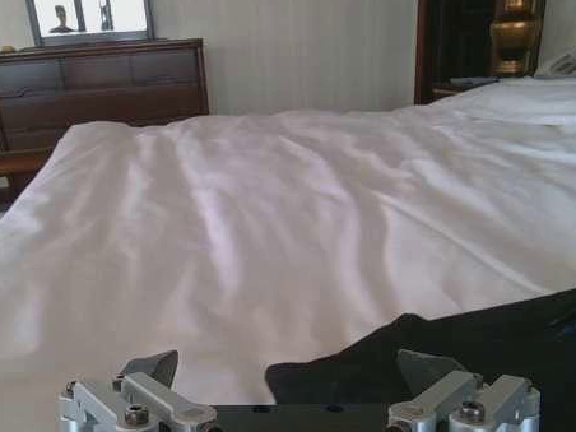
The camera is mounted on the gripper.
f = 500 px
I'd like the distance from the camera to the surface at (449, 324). 1.1 ft
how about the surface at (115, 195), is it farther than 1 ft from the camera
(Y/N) Y
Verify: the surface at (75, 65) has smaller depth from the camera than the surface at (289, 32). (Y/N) Y
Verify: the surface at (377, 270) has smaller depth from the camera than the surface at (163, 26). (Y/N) Y
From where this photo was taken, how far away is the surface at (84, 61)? 8.6 ft
